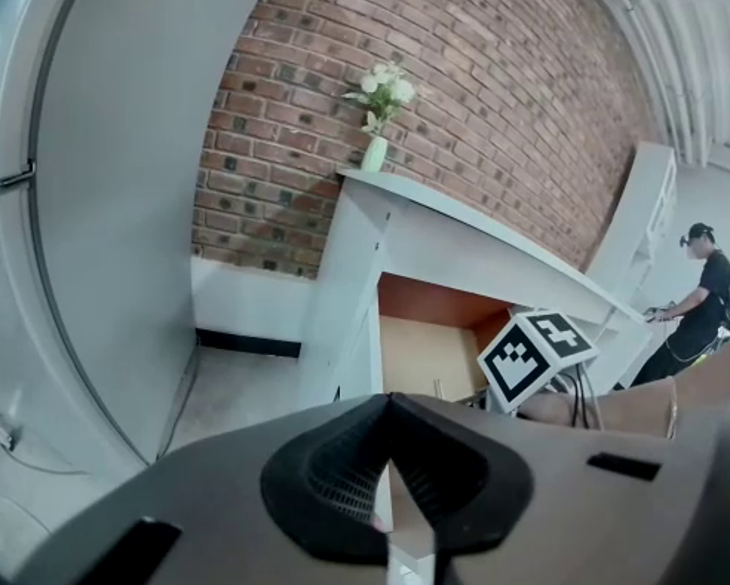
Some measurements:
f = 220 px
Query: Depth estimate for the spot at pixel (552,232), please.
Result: 38.8 inches
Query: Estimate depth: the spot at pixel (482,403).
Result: 8.0 inches
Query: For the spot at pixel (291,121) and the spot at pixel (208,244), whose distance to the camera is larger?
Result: The spot at pixel (208,244)
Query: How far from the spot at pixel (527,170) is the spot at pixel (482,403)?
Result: 41.3 inches
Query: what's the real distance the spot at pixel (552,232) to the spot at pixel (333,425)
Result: 57.1 inches
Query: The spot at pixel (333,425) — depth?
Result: 3.2 inches
